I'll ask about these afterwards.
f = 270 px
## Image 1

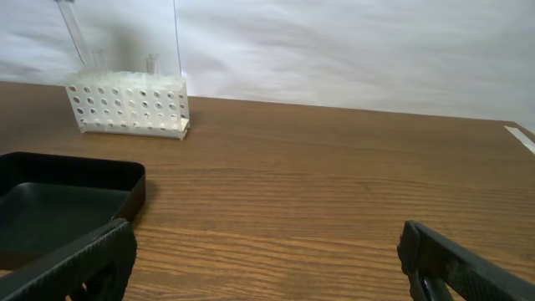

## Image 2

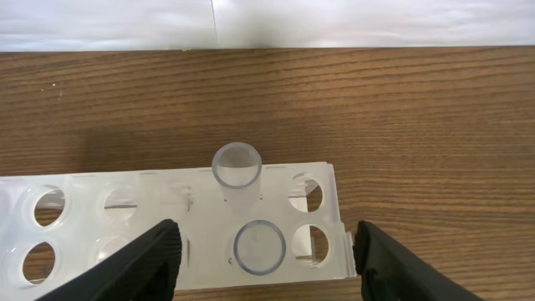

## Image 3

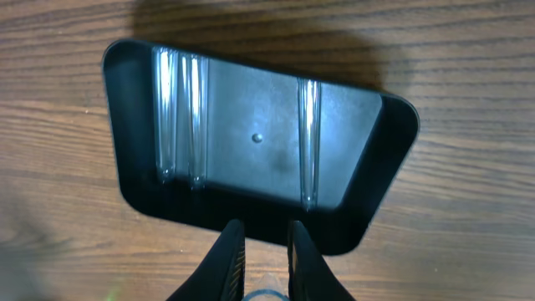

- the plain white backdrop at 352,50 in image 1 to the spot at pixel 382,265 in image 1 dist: 17.2 inches.
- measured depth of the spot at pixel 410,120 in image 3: 6.1 inches.
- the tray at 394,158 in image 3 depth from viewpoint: 6.7 inches.
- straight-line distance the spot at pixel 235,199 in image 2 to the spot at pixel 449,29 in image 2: 10.7 inches.
